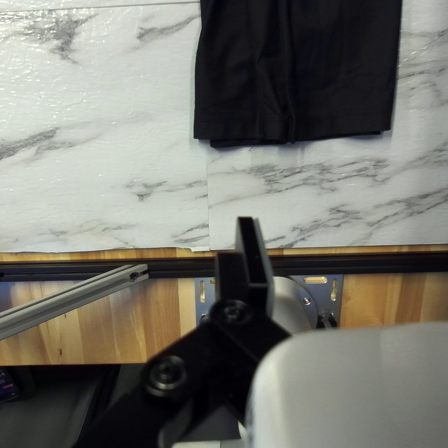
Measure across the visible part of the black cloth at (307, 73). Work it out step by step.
Physical span ~ 20.9 cm
Opposite edges: (195, 73), (395, 73)
Apparent span = 395 - 195 = 200 px
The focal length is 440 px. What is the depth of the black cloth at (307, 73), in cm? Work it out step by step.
Depth = focal length * physical span / apparent span = 440 * 20.9 / 200 = 46.0 cm
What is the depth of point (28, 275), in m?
0.552
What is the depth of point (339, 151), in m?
0.496
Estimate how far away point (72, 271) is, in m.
0.551
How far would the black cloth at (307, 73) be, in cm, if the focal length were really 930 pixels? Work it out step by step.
Depth = focal length * physical span / apparent span = 930 * 20.9 / 200 = 97.2 cm
